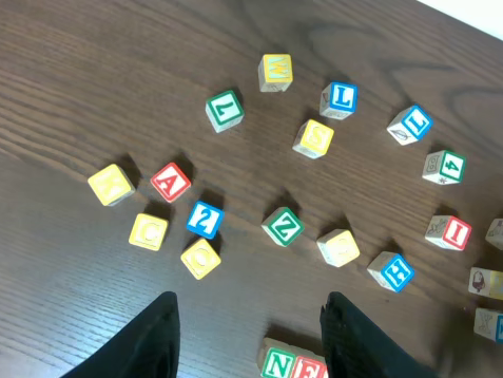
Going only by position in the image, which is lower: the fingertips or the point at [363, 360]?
The point at [363, 360] is lower in the image.
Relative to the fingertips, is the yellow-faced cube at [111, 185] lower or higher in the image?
In the image, the yellow-faced cube at [111, 185] appears higher than the fingertips.
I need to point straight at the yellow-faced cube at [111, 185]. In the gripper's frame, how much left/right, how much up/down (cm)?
Shift 13.0 cm to the left and 6.7 cm down.
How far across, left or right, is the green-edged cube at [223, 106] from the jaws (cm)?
From here, 2.5 cm to the left.
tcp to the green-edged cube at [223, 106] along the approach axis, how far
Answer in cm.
Approx. 28.1 cm.
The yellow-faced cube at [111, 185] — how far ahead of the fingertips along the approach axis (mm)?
Close to 224 mm.
